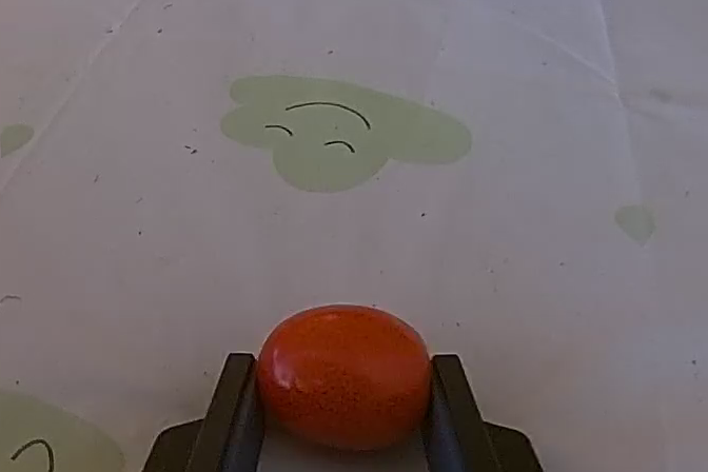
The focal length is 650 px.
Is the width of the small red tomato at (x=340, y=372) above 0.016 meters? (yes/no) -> Yes.
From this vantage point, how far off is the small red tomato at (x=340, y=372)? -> ~0.107 meters.
